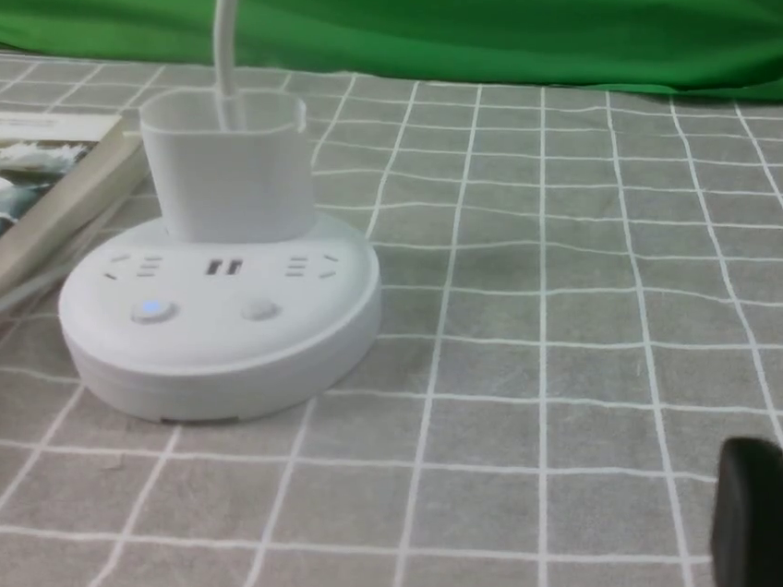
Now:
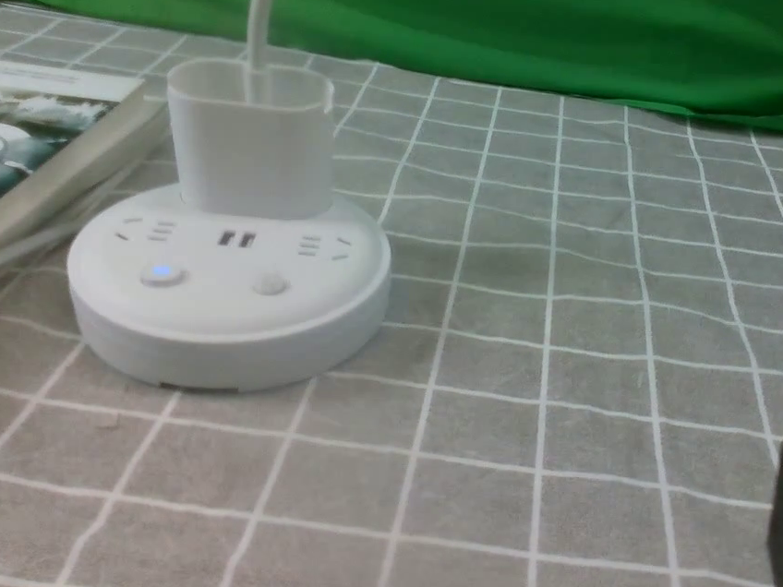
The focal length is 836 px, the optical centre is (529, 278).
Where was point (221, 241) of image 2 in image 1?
[208, 271]
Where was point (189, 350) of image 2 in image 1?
[185, 384]
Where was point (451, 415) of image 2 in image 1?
[451, 423]
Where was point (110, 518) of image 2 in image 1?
[120, 560]
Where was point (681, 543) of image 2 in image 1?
[690, 529]
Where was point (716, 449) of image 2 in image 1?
[719, 431]
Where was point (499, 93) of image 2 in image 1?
[480, 91]
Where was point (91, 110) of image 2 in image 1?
[72, 152]
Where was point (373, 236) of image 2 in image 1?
[360, 250]
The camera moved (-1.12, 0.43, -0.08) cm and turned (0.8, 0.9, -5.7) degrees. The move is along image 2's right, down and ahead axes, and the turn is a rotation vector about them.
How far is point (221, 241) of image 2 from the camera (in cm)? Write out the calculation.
Same point in image 1: (208, 271)
Lens distortion: small
With the camera's turn undone = (208, 271) rotated by (-0.8, -0.9, 5.7) degrees = (195, 250)
Parallax in x = 195 - 221 = -26 px
Pixels from centre = 195 - 529 = -334 px
Depth = (focal length * move right - pixels from centre * move ahead) / parallax = (836 * (-1.12) - (-334) * (-0.08)) / (-26) = (-936.32 - 26.72) / (-26) = -963.04 / (-26) = 37.0 cm
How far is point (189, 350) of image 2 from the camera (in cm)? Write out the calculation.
Same point in image 1: (185, 384)
Lens distortion: small
With the camera's turn undone = (185, 384) rotated by (-0.8, -0.9, 5.7) degrees = (159, 361)
Parallax in x = 159 - 189 = -30 px
Pixels from centre = 159 - 529 = -370 px
Depth = (focal length * move right - pixels from centre * move ahead) / parallax = (836 * (-1.12) - (-370) * (-0.08)) / (-30) = (-936.32 - 29.6) / (-30) = -965.92 / (-30) = 32.2 cm
